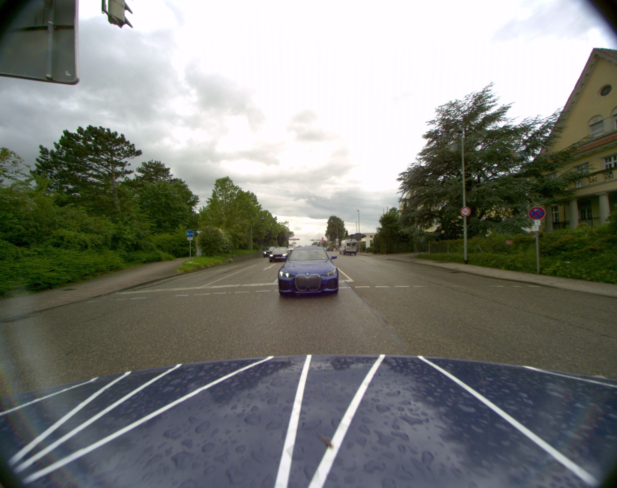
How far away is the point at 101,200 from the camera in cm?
1995

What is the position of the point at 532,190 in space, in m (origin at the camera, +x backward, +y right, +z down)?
(-17.36, 17.82, -4.49)

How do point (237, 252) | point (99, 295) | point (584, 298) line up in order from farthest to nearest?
1. point (237, 252)
2. point (99, 295)
3. point (584, 298)

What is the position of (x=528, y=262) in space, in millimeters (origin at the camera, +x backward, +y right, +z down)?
(-10311, 10419, 762)

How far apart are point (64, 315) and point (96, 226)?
10735 mm

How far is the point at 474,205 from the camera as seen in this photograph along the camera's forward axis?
58.1 ft

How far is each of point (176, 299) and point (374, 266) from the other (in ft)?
40.9

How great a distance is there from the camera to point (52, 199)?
1514 centimetres

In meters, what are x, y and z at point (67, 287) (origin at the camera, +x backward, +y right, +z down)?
(-10.23, -11.43, 1.93)

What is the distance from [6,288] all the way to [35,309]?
2.46m

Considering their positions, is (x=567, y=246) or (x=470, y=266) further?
(x=470, y=266)

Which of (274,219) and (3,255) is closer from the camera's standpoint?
(3,255)

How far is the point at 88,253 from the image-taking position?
13.3m

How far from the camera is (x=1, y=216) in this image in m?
8.92

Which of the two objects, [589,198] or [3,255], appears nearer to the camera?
[3,255]

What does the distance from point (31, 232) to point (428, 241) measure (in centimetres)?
2822

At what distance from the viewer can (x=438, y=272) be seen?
40.6ft

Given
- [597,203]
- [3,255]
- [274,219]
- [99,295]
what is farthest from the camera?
[274,219]

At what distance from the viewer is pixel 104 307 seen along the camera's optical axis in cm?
676

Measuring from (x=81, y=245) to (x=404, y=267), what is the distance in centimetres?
1965

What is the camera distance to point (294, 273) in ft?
20.5

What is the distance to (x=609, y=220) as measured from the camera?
8.81 m

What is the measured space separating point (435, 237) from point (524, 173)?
368 inches
